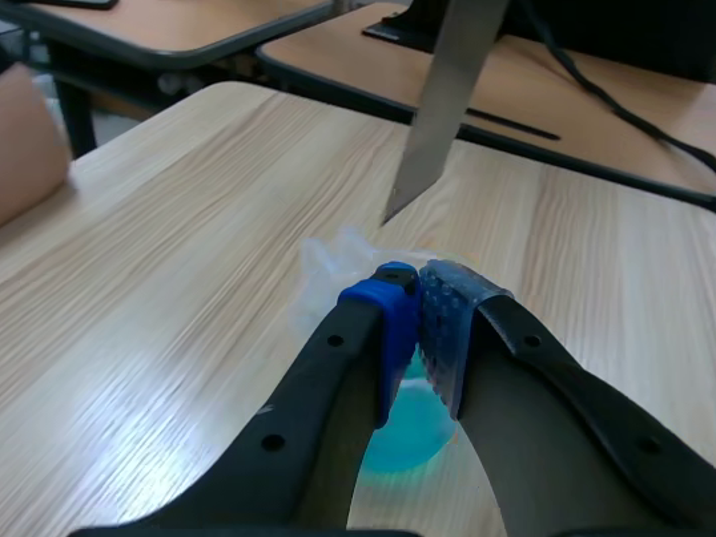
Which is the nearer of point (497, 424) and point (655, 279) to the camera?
point (497, 424)

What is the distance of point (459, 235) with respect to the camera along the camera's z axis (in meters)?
0.46

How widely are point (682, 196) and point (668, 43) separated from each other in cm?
46.2

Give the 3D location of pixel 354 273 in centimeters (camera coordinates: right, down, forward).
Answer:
(-0.2, 0.2, 29.0)

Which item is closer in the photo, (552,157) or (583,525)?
(583,525)

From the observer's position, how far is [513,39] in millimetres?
930

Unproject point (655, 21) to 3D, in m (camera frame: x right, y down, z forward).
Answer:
(0.499, -0.415, 0.847)

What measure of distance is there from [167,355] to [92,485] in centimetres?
8.5

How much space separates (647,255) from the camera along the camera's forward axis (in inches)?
18.14

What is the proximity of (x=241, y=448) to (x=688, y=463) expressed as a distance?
0.182 ft

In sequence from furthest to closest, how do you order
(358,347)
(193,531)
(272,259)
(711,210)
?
(711,210), (272,259), (358,347), (193,531)

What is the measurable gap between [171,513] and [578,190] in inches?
21.76

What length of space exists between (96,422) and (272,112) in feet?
1.37

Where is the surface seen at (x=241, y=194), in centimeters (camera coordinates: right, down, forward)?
(-10.4, -6.6, 47.1)

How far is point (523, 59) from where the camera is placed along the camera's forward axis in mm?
849

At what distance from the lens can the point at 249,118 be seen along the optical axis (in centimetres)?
58.9

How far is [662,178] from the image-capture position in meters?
0.57

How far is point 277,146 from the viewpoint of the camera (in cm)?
54.6

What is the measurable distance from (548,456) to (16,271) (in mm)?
395

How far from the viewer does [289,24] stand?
0.90 metres

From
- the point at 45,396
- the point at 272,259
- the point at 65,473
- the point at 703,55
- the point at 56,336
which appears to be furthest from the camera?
the point at 703,55

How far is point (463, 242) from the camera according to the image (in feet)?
1.47

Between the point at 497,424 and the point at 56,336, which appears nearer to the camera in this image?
the point at 497,424
